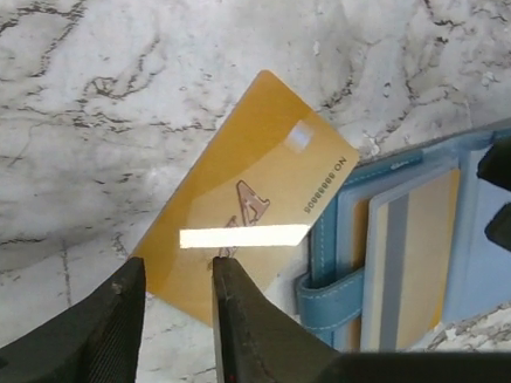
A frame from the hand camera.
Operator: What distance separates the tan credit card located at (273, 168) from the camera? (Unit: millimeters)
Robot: 181 mm from the camera.
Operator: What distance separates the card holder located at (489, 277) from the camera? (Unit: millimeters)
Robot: 256 mm from the camera.
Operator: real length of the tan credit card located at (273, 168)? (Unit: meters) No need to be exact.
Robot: I'd guess 0.09 m.
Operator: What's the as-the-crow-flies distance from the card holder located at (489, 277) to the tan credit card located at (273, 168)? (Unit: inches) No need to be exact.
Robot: The distance is about 6 in.
